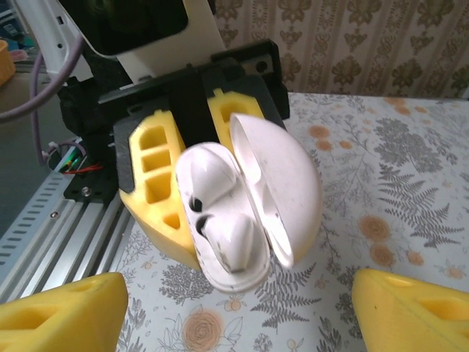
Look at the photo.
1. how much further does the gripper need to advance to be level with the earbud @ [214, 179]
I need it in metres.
0.007 m.
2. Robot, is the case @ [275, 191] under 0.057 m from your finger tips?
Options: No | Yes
Yes
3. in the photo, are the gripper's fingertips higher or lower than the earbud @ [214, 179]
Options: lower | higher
lower
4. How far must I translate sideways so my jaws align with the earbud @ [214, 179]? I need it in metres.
0.008 m left.
